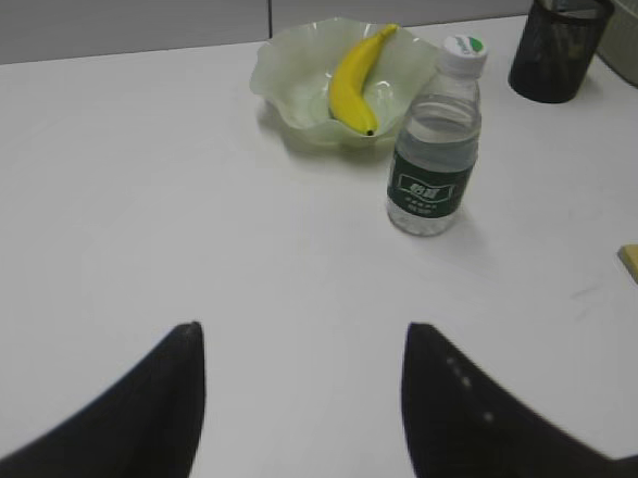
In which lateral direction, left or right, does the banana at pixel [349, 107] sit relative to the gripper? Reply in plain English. To bring the tool in line with the banana at pixel [349, 107], nudge it right.
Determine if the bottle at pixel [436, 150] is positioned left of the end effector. no
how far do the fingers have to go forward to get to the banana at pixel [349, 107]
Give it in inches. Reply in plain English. The gripper's remaining advance to be level with the banana at pixel [349, 107] is 16.9 in.
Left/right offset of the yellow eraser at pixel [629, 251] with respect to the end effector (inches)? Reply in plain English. Lining my fingers up with the yellow eraser at pixel [629, 251] takes a sideways move of 10.9 in to the right.
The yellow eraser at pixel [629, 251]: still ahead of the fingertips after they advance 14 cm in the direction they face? yes
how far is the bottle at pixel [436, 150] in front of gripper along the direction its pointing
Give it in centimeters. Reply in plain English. The forward offset of the bottle at pixel [436, 150] from the gripper's fingertips along the approach axis is 29.3 cm.
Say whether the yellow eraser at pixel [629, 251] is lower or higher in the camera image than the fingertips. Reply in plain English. In the camera image, the yellow eraser at pixel [629, 251] appears higher than the fingertips.
